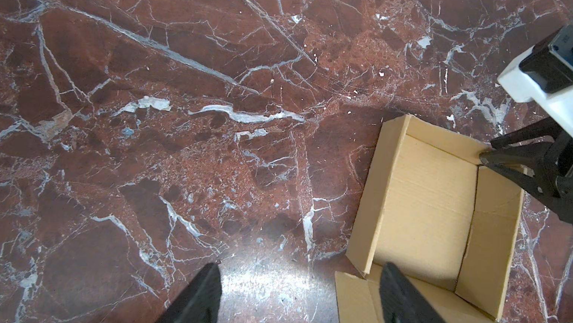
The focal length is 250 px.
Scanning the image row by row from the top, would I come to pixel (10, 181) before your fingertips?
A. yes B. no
A
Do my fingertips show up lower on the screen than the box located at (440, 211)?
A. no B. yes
B
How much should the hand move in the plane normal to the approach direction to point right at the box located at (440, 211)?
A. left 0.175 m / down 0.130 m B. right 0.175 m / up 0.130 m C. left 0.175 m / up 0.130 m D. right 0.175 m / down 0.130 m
D
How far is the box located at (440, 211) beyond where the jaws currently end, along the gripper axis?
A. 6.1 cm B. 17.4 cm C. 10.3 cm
B
